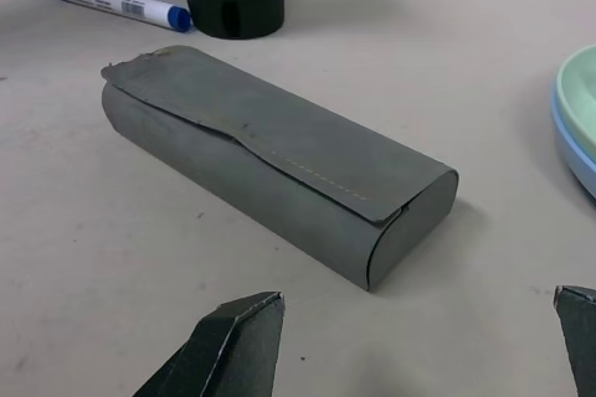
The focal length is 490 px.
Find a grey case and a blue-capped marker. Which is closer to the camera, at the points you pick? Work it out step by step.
Grey case: at (352, 196), depth ≈ 15.9 cm
Blue-capped marker: at (155, 13), depth ≈ 29.2 cm
Depths: 15.9 < 29.2
Closer to the camera: grey case
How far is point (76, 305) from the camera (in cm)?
16.2
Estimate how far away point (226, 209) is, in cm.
19.6
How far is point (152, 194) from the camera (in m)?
0.200
